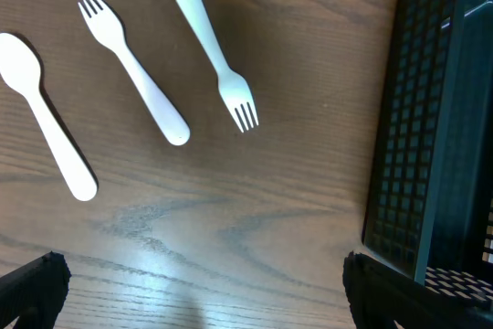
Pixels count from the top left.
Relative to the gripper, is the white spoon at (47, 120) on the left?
Yep
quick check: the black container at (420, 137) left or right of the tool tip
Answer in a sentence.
The black container at (420, 137) is positioned to the gripper's right.
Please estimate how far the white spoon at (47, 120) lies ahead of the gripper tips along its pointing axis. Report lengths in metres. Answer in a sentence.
Along where the gripper points, the separation between its tips and the white spoon at (47, 120) is 0.184 metres.
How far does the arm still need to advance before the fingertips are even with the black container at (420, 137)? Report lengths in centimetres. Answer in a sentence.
Moving straight along its axis, the tool tip reaches the level of the black container at (420, 137) after 13.4 centimetres.
